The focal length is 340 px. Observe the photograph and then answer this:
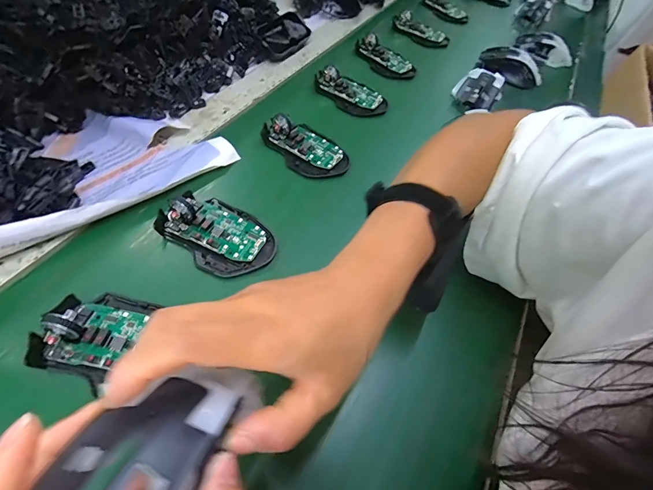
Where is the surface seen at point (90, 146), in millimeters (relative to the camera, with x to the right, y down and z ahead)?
(-261, -109, 377)

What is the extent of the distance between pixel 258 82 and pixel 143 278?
31.8cm

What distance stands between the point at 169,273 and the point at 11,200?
152 mm

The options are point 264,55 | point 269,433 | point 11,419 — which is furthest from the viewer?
point 264,55

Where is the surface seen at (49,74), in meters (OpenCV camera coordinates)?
(-0.312, -0.192, 0.383)

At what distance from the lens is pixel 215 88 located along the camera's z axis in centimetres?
47.6

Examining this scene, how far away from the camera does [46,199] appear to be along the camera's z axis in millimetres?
309

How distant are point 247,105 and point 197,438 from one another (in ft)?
1.388

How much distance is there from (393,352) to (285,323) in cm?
19.3

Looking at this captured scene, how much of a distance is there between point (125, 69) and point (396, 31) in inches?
19.77

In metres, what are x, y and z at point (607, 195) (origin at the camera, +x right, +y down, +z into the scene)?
(0.172, -0.031, 0.208)

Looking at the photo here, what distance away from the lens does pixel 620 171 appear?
0.205 metres

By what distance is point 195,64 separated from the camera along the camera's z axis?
483 millimetres

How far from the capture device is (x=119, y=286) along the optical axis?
1.184 ft

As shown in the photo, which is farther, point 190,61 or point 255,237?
point 190,61

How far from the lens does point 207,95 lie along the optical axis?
0.467m

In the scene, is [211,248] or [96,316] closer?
[96,316]

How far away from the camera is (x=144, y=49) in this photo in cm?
44.0

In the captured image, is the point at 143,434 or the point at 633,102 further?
the point at 633,102

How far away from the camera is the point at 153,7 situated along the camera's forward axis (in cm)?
44.9

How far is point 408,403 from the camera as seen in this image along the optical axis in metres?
0.307

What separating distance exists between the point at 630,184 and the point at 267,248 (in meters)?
0.273

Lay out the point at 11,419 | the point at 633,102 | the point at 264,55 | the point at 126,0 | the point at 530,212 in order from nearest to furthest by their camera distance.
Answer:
the point at 530,212 → the point at 11,419 → the point at 126,0 → the point at 264,55 → the point at 633,102
